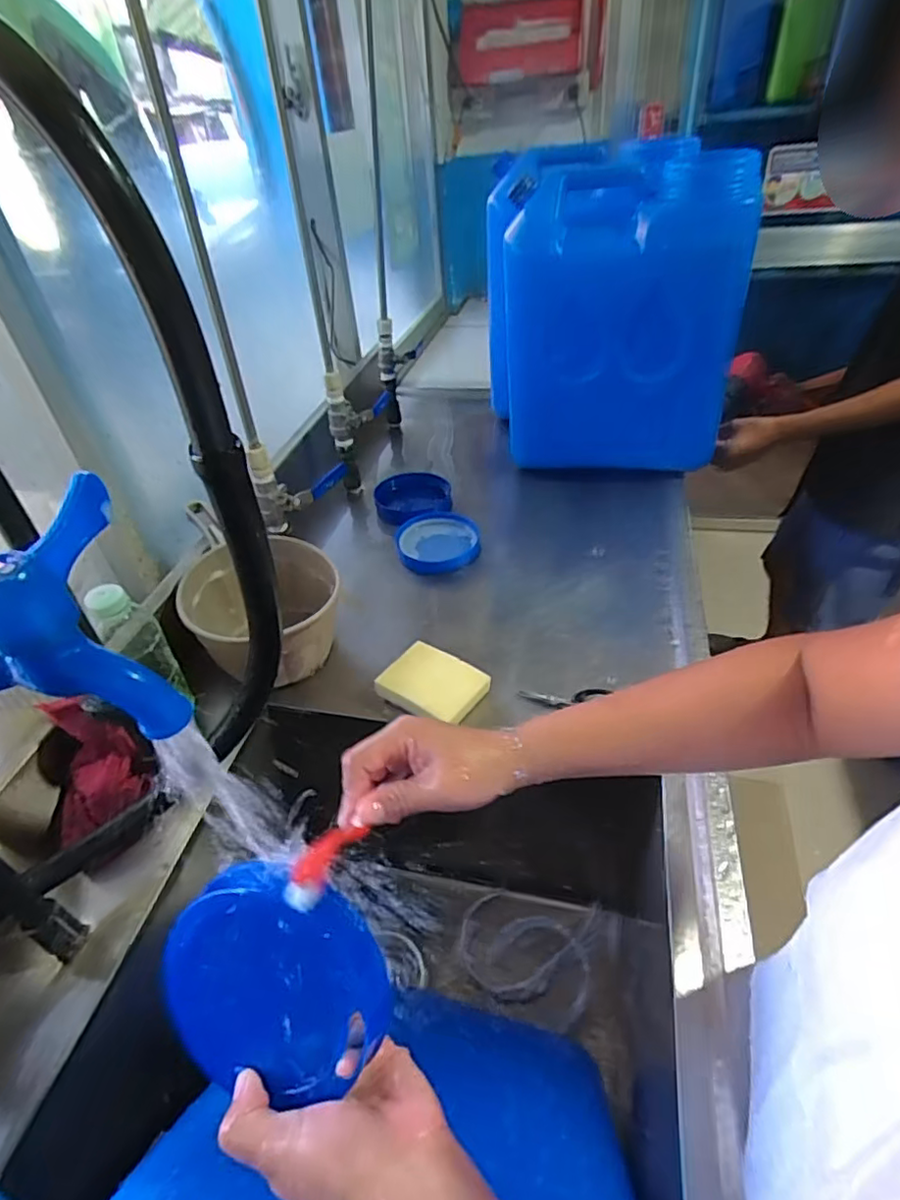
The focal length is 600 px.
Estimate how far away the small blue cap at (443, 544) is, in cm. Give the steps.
Endpoints: (395, 544), (480, 544)
True size ≈ 12.3 cm
Size in pixels = 480 - 395 = 85 px
Distance = focal length × true size / size in pixels = 600 × 12.3 / 85 = 86.8 cm
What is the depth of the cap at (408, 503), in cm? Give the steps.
Endpoints: (375, 507), (450, 486)
True size ≈ 12.5 cm
Size in pixels = √((450 - 375)² + (507 - 486)²) = 78 px
Distance = focal length × true size / size in pixels = 600 × 12.5 / 78 = 96.2 cm
